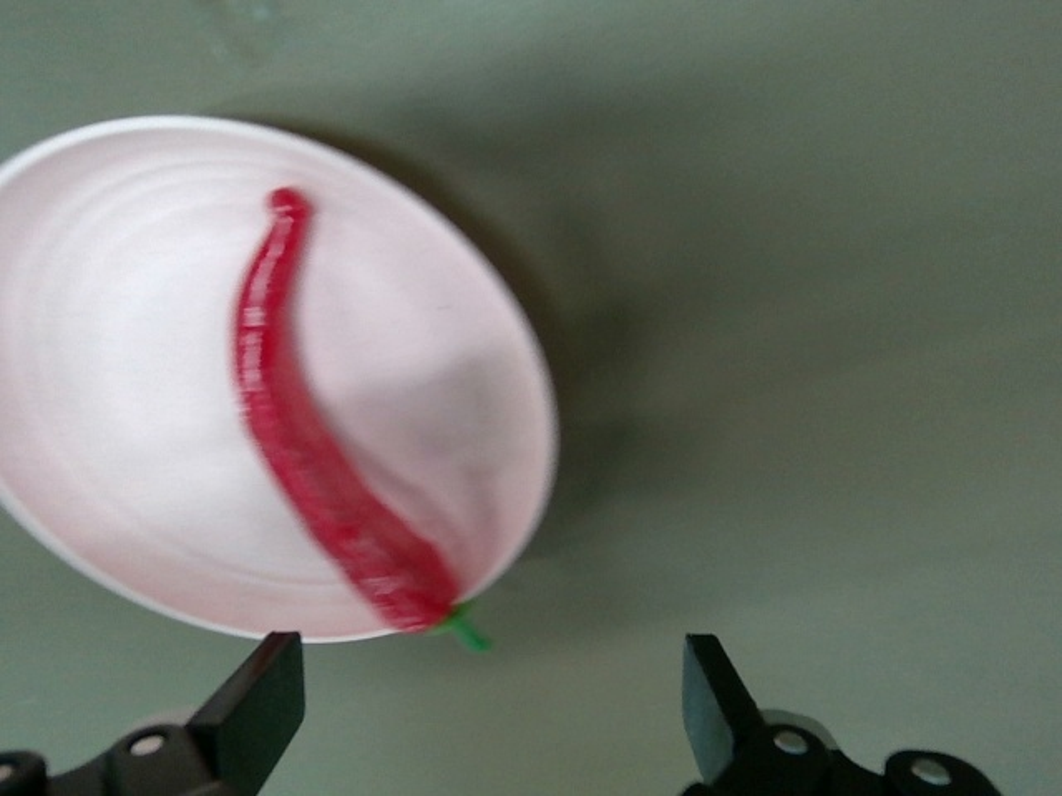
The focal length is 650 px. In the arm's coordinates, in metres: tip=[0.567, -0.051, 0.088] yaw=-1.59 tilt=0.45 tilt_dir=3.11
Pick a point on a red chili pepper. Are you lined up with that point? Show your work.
Red chili pepper: at (307, 448)
Where the gripper would land: (507, 469)
Gap right in the image ~ -0.069 m
Gap up in the image ~ 0.011 m
Image right, in the arm's axes = (cos(yaw), sin(yaw)) = (cos(-1.59), sin(-1.59)) = (-0.019, -1.000)
Image up, in the arm's axes = (-sin(yaw), cos(yaw)) = (1.000, -0.019)
Move = gap right * image right + gap up * image up = -0.069 * (-0.019, -1.000) + 0.011 * (1.000, -0.019) = (0.012, 0.069) m
Goal = tip + move = (0.567, -0.051) + (0.012, 0.069) = (0.579, 0.018) m
Distance to move = sqrt(0.012**2 + 0.069**2) = 0.070 m
Lined up (within 0.02 m)? 0.070 >= 0.02, so no
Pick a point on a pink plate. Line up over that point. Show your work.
Pink plate: at (133, 315)
Where the gripper would land: (507, 469)
Gap right in the image ~ -0.123 m
Gap up in the image ~ 0.056 m
Image right, in the arm's axes = (cos(yaw), sin(yaw)) = (cos(-1.59), sin(-1.59)) = (-0.019, -1.000)
Image up, in the arm's axes = (-sin(yaw), cos(yaw)) = (1.000, -0.019)
Move = gap right * image right + gap up * image up = -0.123 * (-0.019, -1.000) + 0.056 * (1.000, -0.019) = (0.058, 0.122) m
Goal = tip + move = (0.567, -0.051) + (0.058, 0.122) = (0.625, 0.071) m
Distance to move = sqrt(0.058**2 + 0.122**2) = 0.135 m
Lined up before moving (within 0.02 m)? 0.135 >= 0.02, so no
